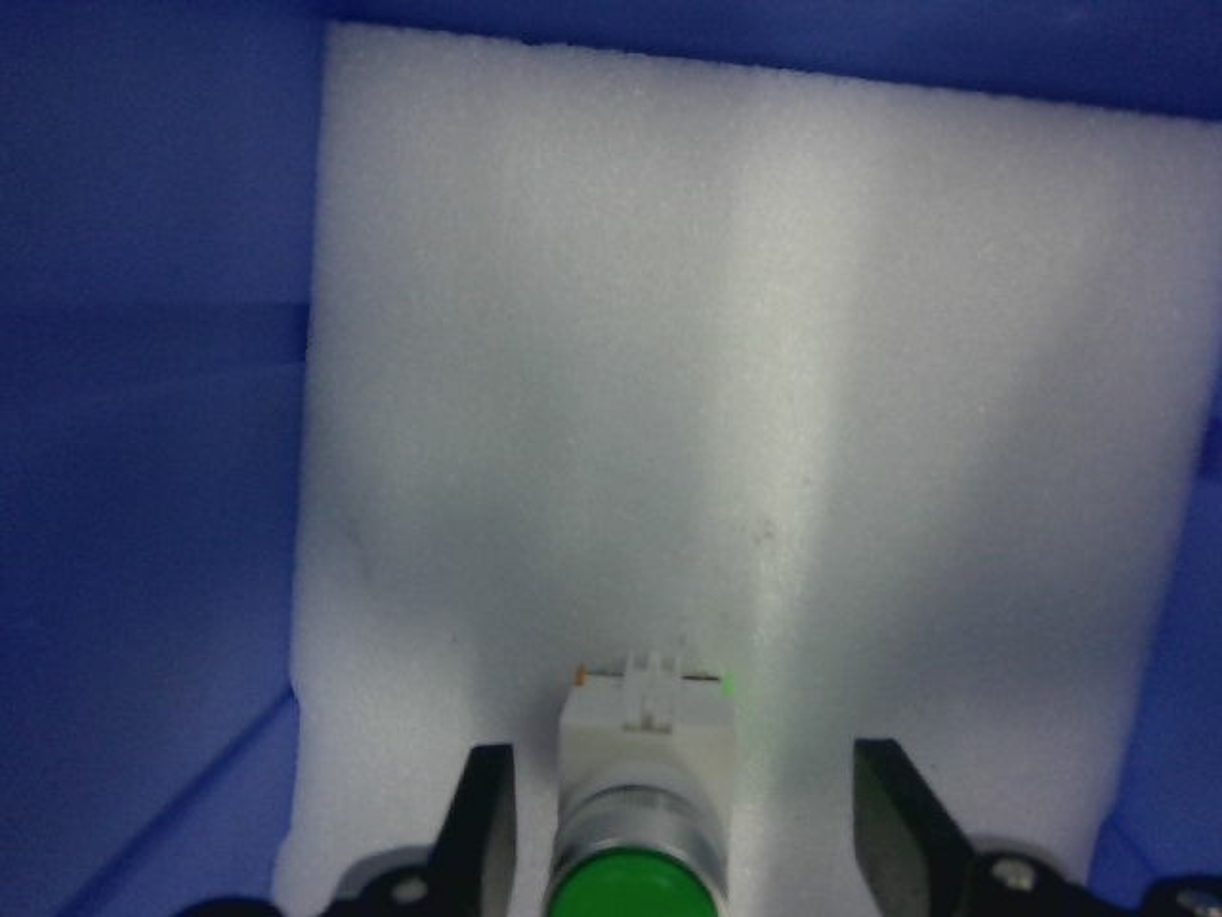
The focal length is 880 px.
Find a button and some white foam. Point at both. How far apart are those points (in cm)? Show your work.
Button: pixel (636, 824), depth ≈ 15.6 cm
White foam: pixel (766, 421), depth ≈ 19.5 cm
Gap in the image plane ≈ 7.8 cm
Depth gap = 19.5 - 15.6 = 3.9 cm
Total distance = sqrt(gap in the image plane^2 + depth gap^2) = sqrt(7.8^2 + 3.9^2) = 8.7 cm
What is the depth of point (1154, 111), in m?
0.178
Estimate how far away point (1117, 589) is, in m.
0.197
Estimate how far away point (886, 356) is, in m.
0.191
